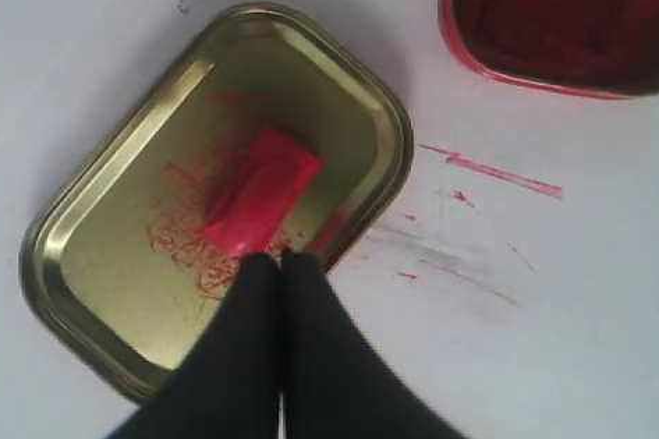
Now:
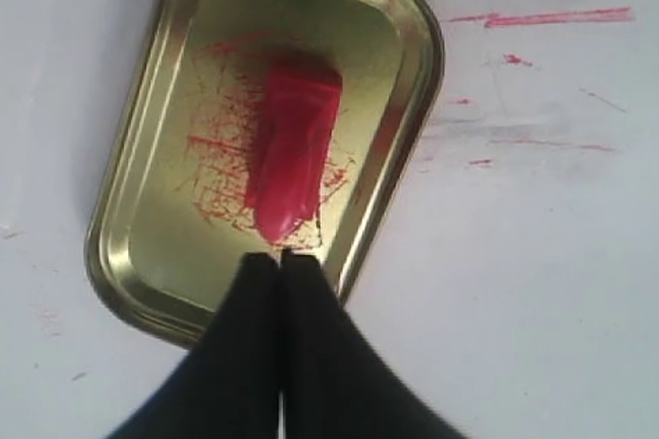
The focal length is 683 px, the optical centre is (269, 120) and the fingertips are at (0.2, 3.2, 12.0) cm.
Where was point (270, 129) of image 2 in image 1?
[252, 170]
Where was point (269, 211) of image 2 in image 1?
[232, 236]
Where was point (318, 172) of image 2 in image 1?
[276, 224]
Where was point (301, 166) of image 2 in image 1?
[269, 211]
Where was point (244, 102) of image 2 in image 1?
[228, 150]
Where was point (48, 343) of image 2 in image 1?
out of view
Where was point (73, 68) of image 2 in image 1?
[93, 65]
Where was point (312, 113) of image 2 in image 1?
[292, 171]
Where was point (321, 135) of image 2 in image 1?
[290, 194]
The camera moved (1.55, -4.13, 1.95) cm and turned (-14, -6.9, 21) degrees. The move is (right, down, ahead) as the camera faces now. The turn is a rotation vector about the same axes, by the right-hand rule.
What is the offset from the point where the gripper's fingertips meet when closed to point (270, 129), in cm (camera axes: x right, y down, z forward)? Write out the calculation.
In image 1: (252, 170)
Lens distortion: small
Without the rotation = (252, 170) rotated by (14, 6.9, -21) degrees = (322, -7)
Disparity in y = -7 − 129 = -136 px
Pixels from centre = -7 − 120 = -127 px
Depth = (focal length × move down − pixels from centre × move ahead) ÷ disparity = (683 × (-4.13) − (-127) × 1.95) ÷ (-136) = (-2820.79 − (-247.65)) ÷ (-136) = -2573.14 ÷ (-136) = 18.9 cm
Right of the camera = (x − centre x) × depth ÷ focal length = (270 − 269) × 18.9 ÷ 683 = 0.0 cm
Down from the camera = (y − centre y) × depth ÷ focal length = (129 − 120) × 18.9 ÷ 683 = 0.2 cm
Offset = (right, down, depth) − fingertips = (0.0, 0.2, 18.9) − (0.2, 3.2, 12.0) = (-0.2, -3.0, 6.9) cm
Between the fingers? no
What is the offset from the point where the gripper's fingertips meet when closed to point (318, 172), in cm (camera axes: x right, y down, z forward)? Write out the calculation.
In image 1: (276, 224)
Lens distortion: small
Without the rotation = (276, 224) rotated by (14, 6.9, -21) degrees = (364, 35)
Disparity in y = 35 − 172 = -137 px
Pixels from centre = 35 − 120 = -85 px
Depth = (focal length × move down − pixels from centre × move ahead) ÷ disparity = (683 × (-4.13) − (-85) × 1.95) ÷ (-137) = (-2820.79 − (-165.75)) ÷ (-137) = -2655.04 ÷ (-137) = 19.4 cm
Right of the camera = (x − centre x) × depth ÷ focal length = (318 − 269) × 19.4 ÷ 683 = 1.4 cm
Down from the camera = (y − centre y) × depth ÷ focal length = (172 − 120) × 19.4 ÷ 683 = 1.5 cm
Offset = (right, down, depth) − fingertips = (1.4, 1.5, 19.4) − (0.2, 3.2, 12.0) = (1.2, -1.7, 7.4) cm
Between the fingers? no
